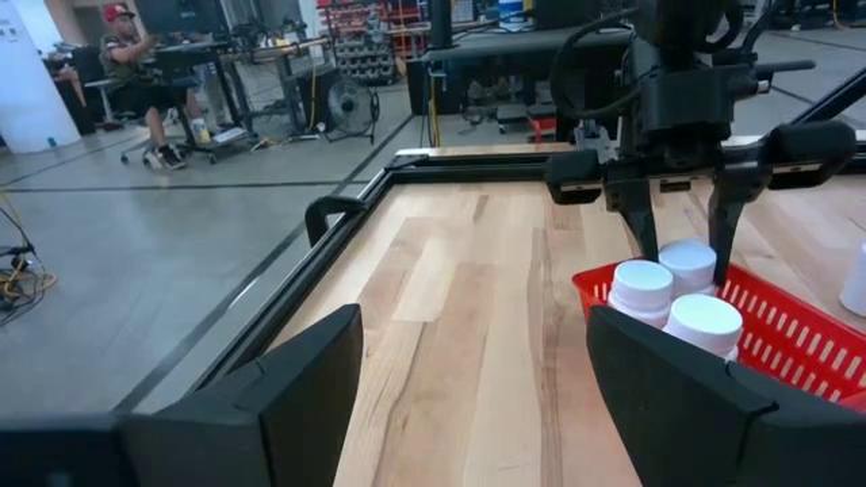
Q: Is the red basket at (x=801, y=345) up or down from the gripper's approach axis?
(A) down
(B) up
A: (A) down
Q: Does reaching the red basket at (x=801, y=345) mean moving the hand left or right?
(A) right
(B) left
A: (A) right
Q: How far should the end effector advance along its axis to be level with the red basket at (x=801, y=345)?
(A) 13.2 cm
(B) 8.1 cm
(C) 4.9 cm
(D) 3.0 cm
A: (A) 13.2 cm
